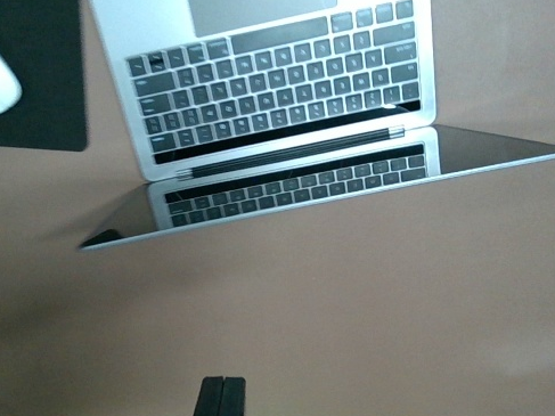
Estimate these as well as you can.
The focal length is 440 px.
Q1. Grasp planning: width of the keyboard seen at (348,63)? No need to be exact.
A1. 9 cm

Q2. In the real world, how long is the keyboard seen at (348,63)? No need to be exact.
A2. 27 cm

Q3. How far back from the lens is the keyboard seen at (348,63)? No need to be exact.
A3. 42 cm

